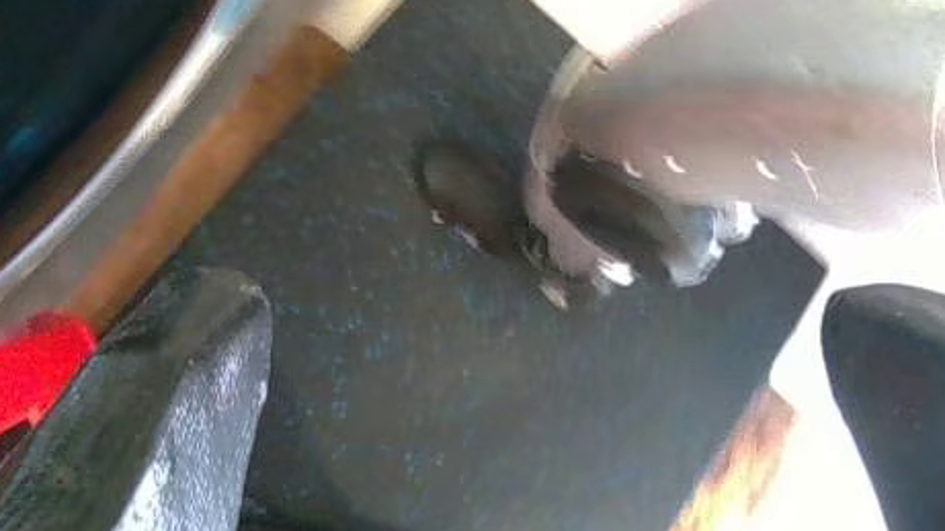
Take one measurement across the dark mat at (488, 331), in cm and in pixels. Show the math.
Physical size ≈ 48.0 cm
Edges: (273, 146), (683, 500)
Apparent size = √((683 − 273)² + (500 − 146)²) = 542 px
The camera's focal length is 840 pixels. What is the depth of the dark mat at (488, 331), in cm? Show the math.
Distance = focal length × physical size ÷ apparent size = 840 × 48.0 ÷ 542 = 74.4 cm
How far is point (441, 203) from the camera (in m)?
0.711
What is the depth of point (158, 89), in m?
0.626
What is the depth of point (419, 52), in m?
0.730
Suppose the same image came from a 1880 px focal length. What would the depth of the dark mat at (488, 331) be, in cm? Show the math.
Distance = focal length × physical size ÷ apparent size = 1880 × 48.0 ÷ 542 = 166.5 cm
